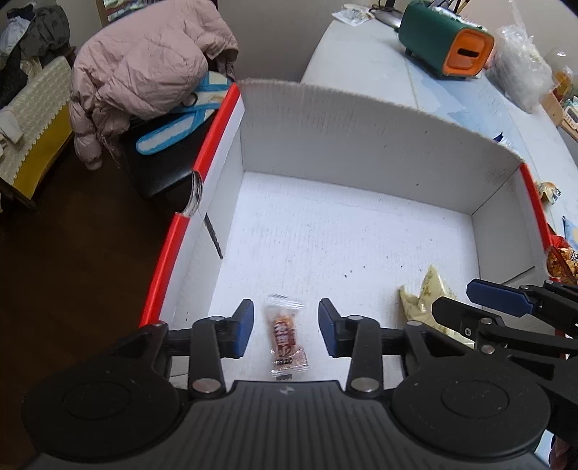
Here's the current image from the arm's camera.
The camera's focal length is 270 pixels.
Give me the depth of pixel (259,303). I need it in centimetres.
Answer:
About 22 cm from the camera.
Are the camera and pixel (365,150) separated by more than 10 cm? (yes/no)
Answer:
Yes
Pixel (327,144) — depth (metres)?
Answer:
About 0.23 m from the camera.
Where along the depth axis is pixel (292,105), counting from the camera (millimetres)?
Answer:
195 mm from the camera.
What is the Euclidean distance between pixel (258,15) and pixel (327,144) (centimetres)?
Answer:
Estimated: 97 cm.
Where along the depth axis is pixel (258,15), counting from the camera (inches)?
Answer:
Looks like 30 in.
